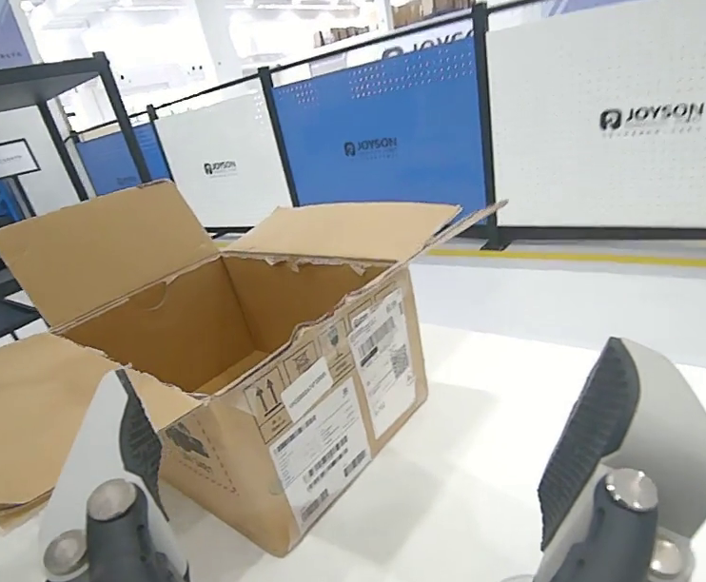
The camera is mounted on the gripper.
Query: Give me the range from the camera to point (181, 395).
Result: 0.303 metres
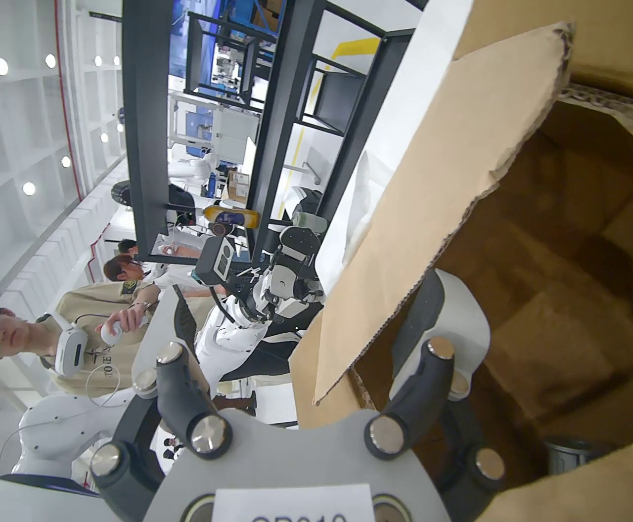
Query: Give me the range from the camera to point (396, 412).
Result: 0.061 metres
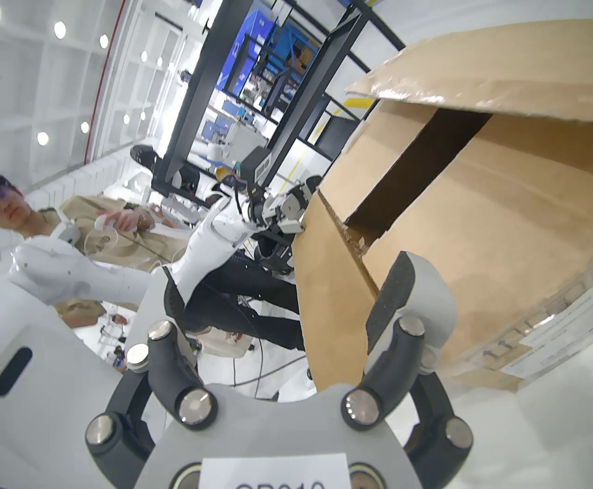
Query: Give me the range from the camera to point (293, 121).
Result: 0.774 metres
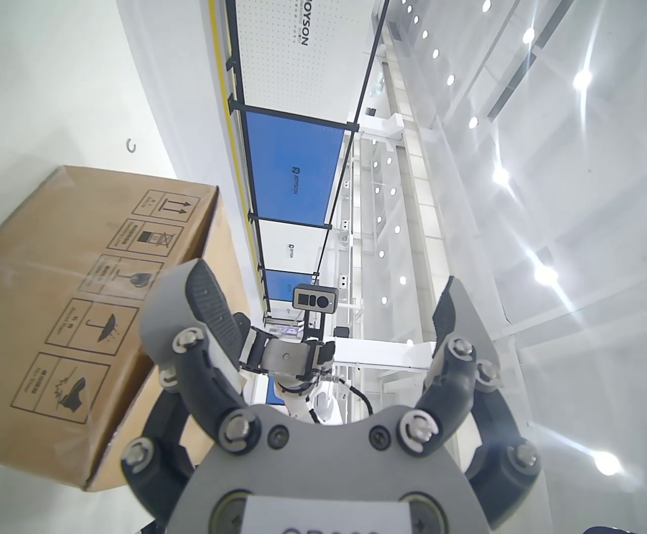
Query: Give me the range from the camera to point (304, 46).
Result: 1.793 metres
